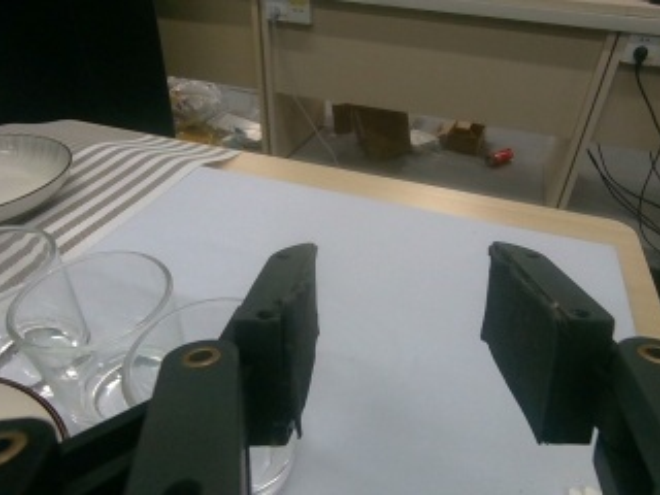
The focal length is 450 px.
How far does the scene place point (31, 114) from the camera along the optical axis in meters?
1.11

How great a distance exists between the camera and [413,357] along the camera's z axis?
30.4cm

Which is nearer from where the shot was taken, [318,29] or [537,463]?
[537,463]

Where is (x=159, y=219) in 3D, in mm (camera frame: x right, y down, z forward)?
(-162, -27, 442)

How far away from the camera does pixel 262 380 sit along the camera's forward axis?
7.6 cm

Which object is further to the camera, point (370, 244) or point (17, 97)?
point (17, 97)

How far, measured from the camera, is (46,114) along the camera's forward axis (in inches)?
44.98

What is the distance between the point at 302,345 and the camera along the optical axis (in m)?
0.09

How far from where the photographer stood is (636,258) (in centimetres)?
42.9

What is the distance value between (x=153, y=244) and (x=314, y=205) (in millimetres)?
157

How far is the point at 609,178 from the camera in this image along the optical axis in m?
1.90

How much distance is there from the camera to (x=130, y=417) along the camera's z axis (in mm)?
66

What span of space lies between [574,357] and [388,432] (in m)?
0.21

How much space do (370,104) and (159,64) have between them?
0.75 metres

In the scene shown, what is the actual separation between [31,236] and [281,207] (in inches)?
8.93

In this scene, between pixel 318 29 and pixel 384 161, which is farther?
pixel 384 161

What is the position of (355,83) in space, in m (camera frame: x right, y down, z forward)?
(0.101, -0.620, 1.694)

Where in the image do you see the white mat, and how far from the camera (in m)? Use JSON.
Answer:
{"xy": [411, 269], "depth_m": 0.381}
